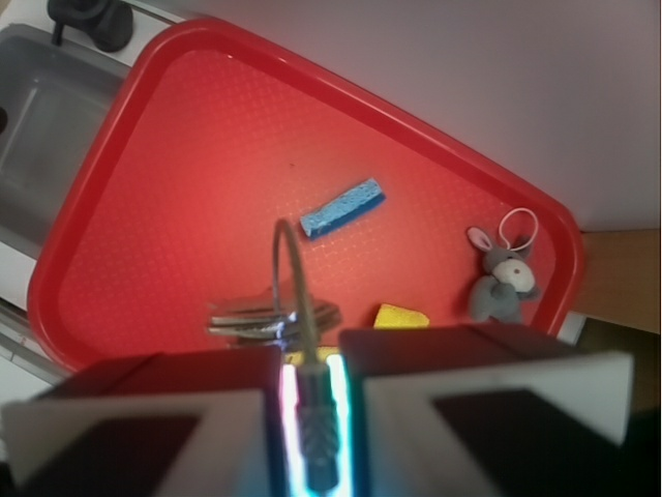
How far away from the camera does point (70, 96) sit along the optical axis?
26.7cm

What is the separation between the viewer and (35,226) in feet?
0.873

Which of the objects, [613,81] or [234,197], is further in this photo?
[234,197]

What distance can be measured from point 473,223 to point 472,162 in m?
0.051

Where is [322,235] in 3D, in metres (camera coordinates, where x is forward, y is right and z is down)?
(0.275, 0.006, -0.014)

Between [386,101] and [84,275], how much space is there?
0.912 feet

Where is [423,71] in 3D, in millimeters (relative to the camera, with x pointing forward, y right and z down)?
(221, 73, -120)

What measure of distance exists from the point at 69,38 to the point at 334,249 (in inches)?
11.27

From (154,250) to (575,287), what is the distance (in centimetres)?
35.4

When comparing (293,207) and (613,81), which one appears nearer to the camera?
(613,81)

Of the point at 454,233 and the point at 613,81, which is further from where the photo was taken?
the point at 454,233

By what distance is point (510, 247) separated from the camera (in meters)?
0.282

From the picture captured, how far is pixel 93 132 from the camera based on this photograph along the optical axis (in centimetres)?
27.0

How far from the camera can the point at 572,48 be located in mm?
153

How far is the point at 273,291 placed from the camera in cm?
27.1

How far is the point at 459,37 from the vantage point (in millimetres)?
183

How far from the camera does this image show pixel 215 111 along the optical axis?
270 mm

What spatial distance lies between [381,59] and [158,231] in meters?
0.208

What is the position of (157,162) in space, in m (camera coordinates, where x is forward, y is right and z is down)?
(0.266, -0.124, -0.072)

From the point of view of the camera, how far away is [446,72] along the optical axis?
0.213 meters

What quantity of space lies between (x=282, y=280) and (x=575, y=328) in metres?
0.279
